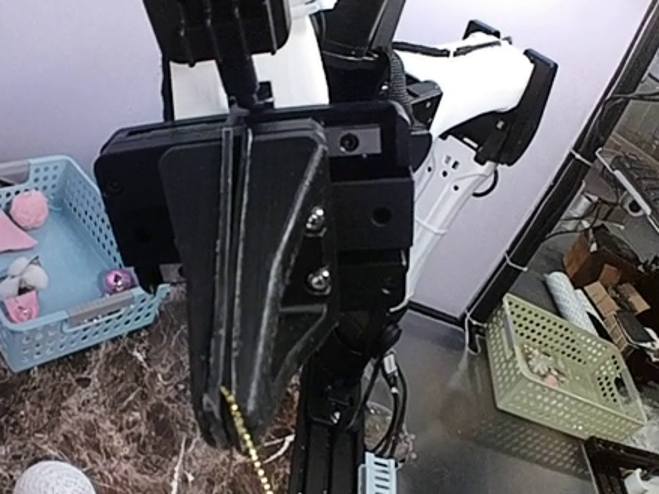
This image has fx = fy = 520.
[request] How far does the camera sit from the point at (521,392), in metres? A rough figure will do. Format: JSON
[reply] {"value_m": 0.71}
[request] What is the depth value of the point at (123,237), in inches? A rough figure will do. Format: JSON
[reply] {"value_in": 6}
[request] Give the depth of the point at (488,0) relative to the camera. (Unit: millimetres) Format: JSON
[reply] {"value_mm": 621}
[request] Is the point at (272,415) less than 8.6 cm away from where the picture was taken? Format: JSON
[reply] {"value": false}
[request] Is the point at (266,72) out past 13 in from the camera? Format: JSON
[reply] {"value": false}
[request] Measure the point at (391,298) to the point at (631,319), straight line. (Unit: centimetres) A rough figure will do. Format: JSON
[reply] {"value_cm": 334}
